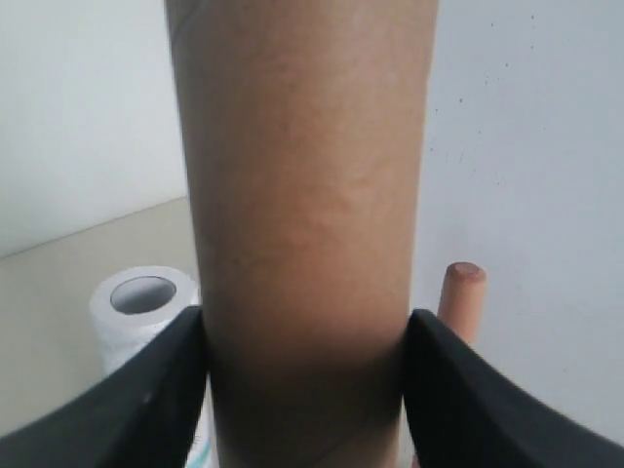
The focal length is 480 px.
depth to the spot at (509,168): 524 mm.
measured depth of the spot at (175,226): 1011 mm.
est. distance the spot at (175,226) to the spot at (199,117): 966 mm.
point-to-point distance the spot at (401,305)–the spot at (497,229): 494 mm.
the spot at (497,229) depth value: 556 mm.
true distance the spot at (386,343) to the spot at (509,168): 476 mm.
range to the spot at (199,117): 83 mm.
